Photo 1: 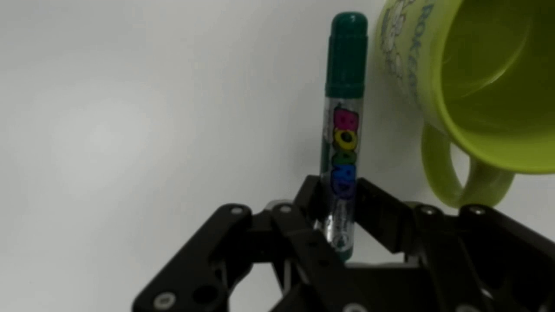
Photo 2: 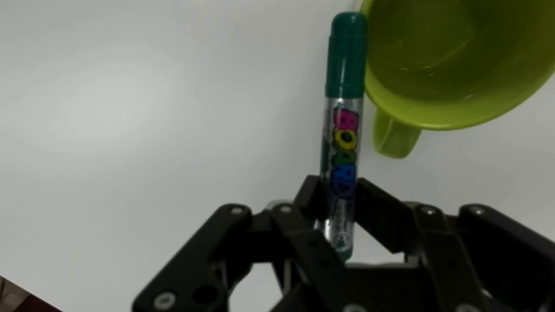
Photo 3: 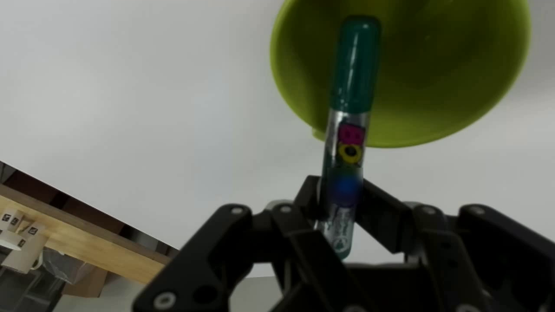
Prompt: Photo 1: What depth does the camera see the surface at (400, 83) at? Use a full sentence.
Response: Along the camera's viewing axis, the surface at (400, 83) is 15.5 centimetres out.

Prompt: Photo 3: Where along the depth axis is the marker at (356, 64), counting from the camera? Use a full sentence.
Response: The picture puts the marker at (356, 64) at a depth of 12.3 centimetres.

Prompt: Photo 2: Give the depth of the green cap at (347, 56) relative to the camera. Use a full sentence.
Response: The green cap at (347, 56) lies at roughly 13.8 centimetres from the camera.

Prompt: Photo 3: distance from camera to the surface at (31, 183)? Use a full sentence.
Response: The camera is separated from the surface at (31, 183) by 107.1 centimetres.

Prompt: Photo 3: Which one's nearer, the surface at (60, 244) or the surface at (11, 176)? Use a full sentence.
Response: The nearer to the camera, of the surface at (60, 244) and the surface at (11, 176), is the surface at (11, 176).

